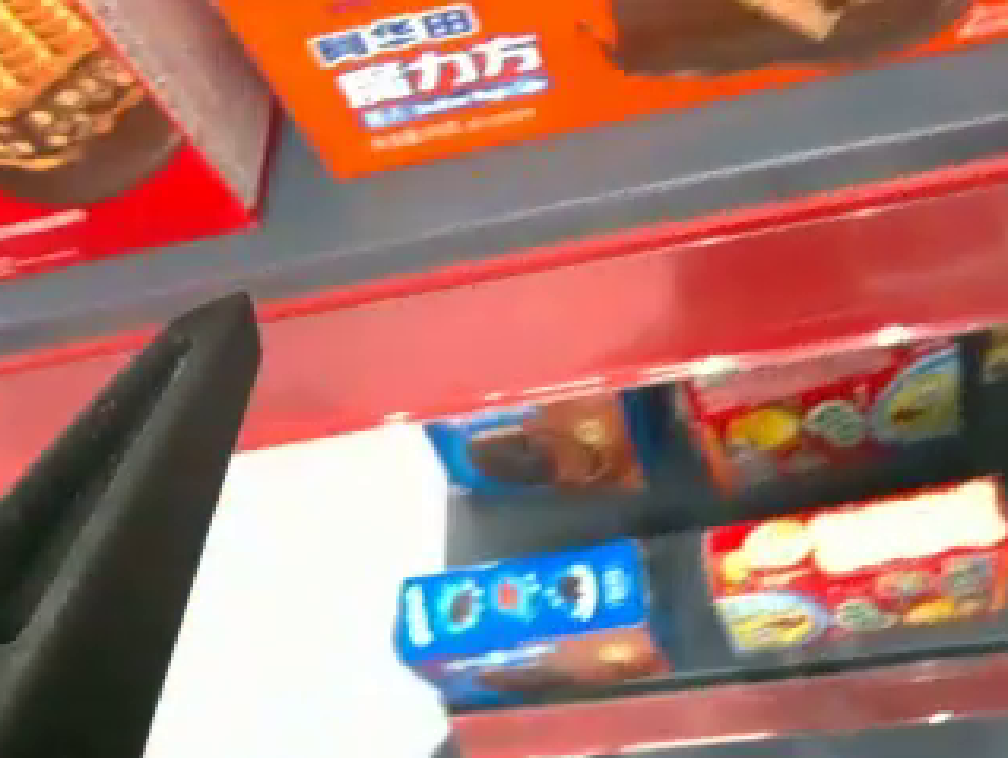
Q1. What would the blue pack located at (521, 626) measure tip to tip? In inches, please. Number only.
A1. 5.3

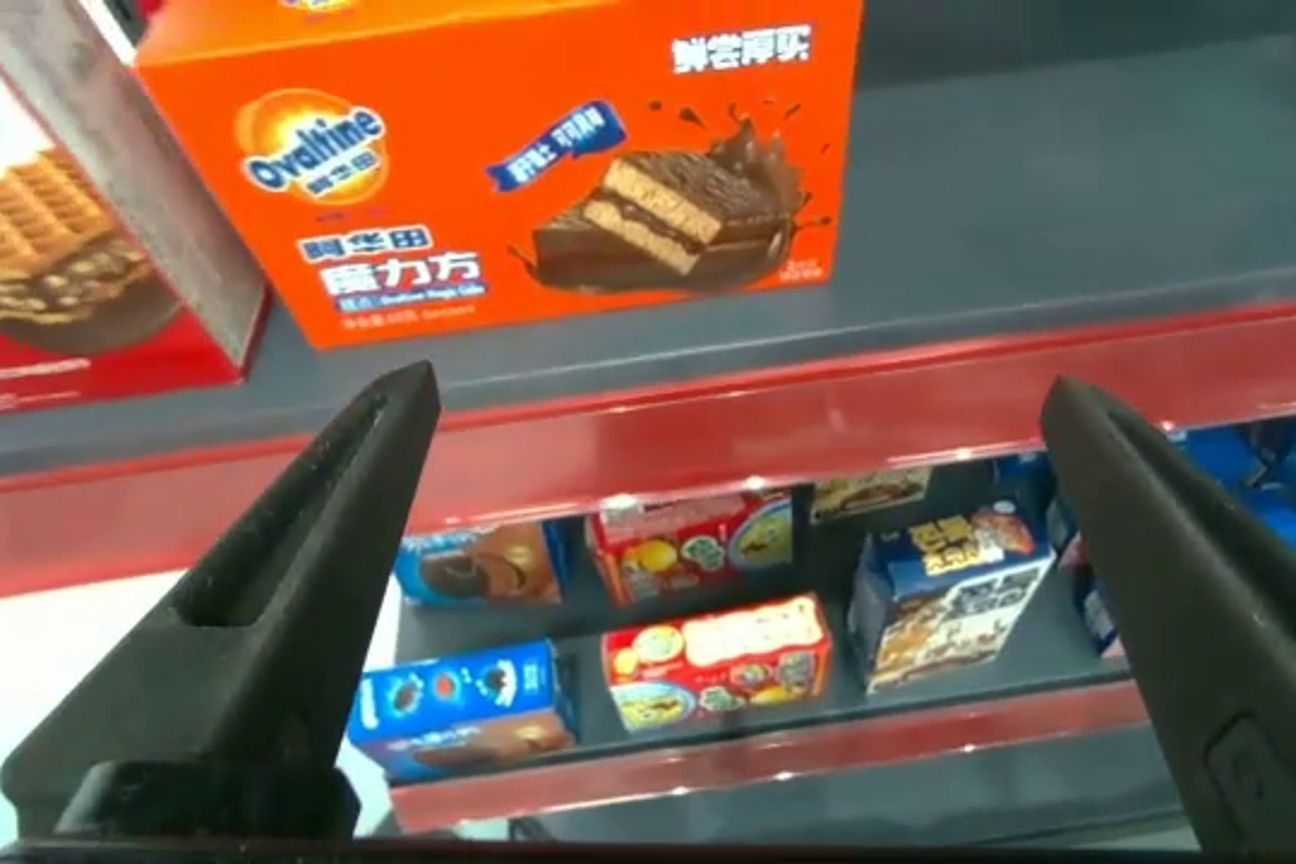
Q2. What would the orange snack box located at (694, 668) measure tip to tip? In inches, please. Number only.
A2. 5.7

